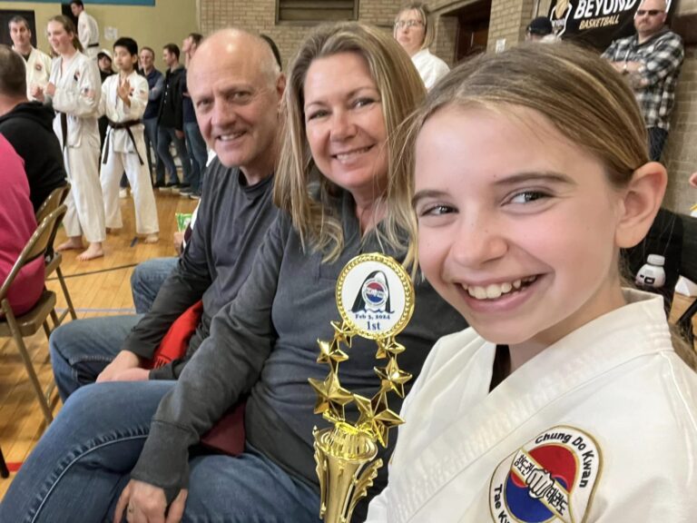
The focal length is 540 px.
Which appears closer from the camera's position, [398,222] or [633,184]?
[633,184]

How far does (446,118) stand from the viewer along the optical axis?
617 millimetres

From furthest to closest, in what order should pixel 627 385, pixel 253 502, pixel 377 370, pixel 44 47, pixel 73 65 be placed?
1. pixel 44 47
2. pixel 73 65
3. pixel 253 502
4. pixel 377 370
5. pixel 627 385

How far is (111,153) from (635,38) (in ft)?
14.2

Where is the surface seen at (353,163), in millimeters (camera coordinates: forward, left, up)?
(1089, -10, 197)

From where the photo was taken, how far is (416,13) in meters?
3.85

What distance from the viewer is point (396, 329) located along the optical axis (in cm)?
76

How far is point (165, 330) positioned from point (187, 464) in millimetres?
624

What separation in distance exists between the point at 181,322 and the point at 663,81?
3.99 m

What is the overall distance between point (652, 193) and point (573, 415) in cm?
27

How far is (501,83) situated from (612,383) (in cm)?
35

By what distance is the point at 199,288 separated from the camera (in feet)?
5.65

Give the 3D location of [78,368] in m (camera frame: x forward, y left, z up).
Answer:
(1.61, 0.80, -0.32)

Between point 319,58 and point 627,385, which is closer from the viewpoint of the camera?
point 627,385

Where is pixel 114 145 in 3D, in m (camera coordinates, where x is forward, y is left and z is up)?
(4.52, 1.95, 0.97)

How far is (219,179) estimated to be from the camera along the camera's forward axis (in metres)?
1.68

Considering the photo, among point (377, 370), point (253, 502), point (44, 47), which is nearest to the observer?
point (377, 370)

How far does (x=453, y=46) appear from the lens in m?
8.79

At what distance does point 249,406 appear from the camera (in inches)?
47.2

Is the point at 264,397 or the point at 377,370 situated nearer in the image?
the point at 377,370

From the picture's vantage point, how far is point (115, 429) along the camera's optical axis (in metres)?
1.09

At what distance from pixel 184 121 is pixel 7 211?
16.2 feet

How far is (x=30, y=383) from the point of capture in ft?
7.93
